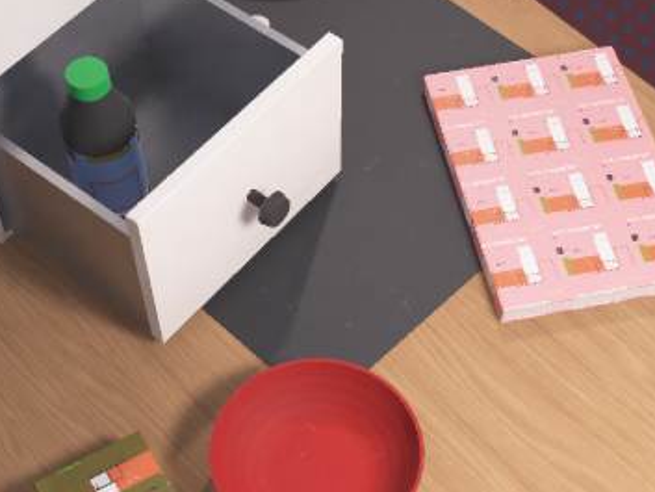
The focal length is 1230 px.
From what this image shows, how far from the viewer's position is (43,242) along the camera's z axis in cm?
95.0

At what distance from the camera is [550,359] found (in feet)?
3.018

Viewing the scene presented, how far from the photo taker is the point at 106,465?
84.0 centimetres

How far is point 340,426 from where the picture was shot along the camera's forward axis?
0.881m

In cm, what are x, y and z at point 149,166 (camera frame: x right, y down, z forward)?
(-14.5, -6.4, 101.7)

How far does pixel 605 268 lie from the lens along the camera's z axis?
948 mm

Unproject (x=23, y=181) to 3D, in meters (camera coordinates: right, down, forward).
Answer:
(-0.218, -0.046, 0.891)

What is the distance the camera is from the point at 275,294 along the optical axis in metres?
0.954

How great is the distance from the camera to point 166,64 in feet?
3.503

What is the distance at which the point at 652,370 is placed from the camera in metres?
0.914

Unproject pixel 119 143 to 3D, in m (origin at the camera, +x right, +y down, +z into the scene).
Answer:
(-0.151, -0.074, 0.909)

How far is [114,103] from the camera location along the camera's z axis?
0.896 metres
